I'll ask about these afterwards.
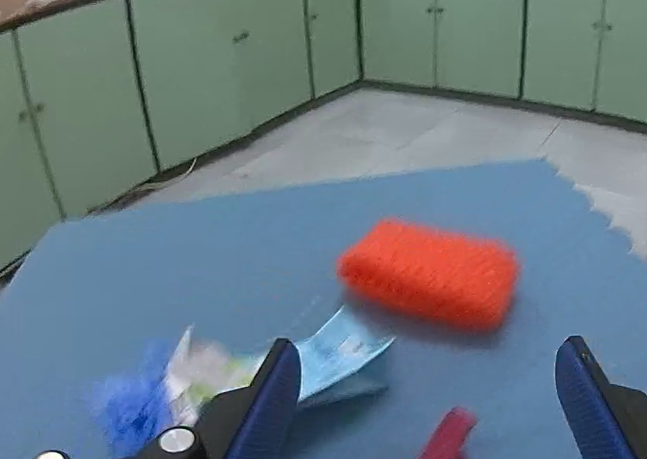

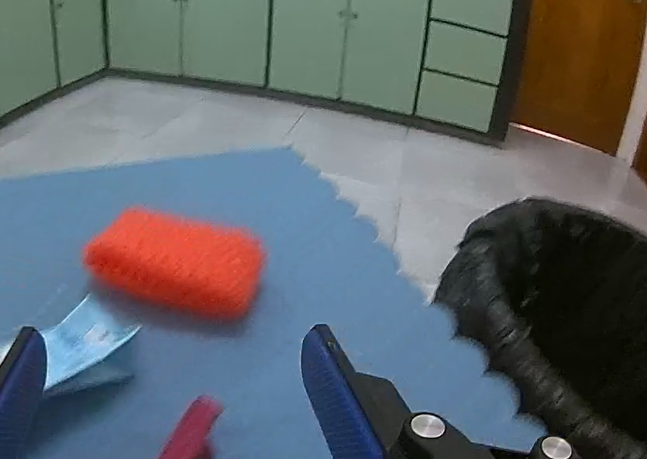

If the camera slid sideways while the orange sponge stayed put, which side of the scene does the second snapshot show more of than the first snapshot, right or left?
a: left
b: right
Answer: b
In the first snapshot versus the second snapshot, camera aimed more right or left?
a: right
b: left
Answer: b
